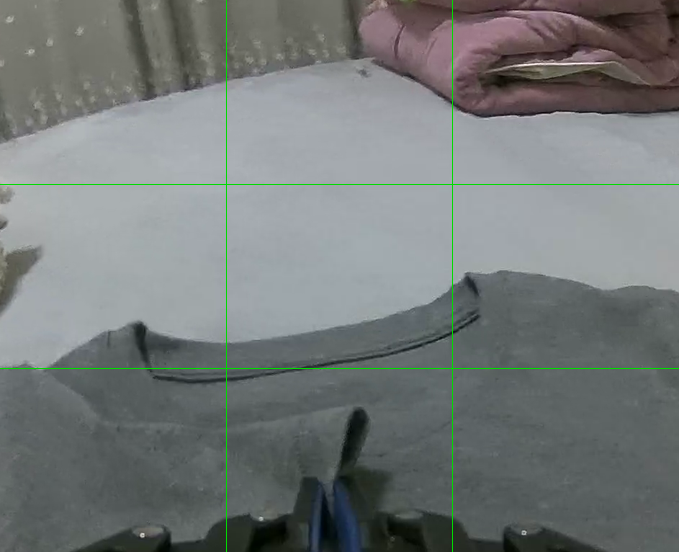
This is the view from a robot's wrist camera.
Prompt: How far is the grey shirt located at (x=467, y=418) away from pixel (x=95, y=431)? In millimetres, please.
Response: 146mm

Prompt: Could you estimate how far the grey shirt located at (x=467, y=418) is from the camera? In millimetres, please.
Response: 204mm

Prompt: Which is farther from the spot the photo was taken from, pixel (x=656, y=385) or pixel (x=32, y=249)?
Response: pixel (x=32, y=249)

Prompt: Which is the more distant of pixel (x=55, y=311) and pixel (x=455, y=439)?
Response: pixel (x=55, y=311)

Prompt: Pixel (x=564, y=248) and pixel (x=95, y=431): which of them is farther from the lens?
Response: pixel (x=564, y=248)

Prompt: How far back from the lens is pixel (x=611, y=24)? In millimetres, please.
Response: 640mm

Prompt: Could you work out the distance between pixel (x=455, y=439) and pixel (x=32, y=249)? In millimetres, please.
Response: 437mm

